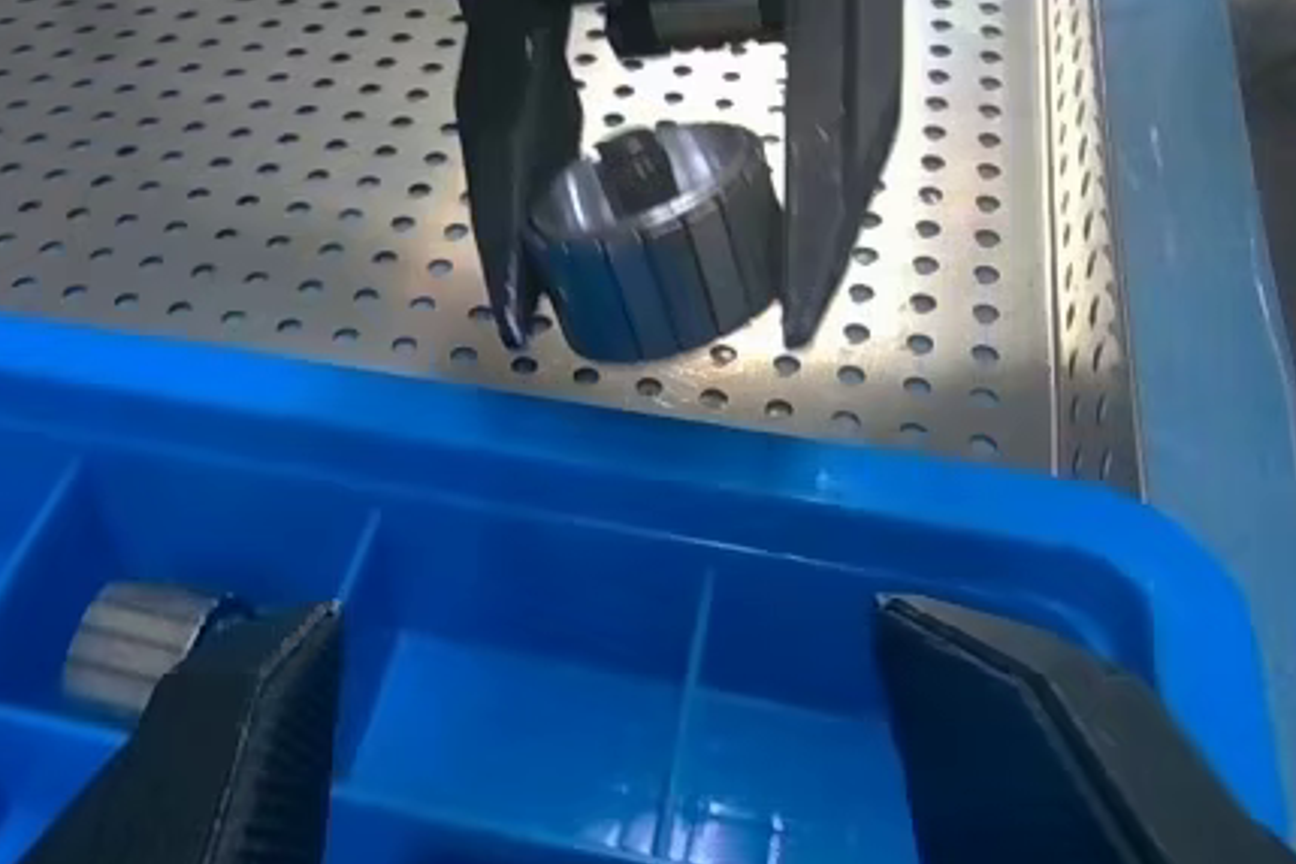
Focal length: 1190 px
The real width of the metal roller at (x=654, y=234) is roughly 3.4 centimeters.
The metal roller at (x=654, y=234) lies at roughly 16.0 centimeters from the camera.
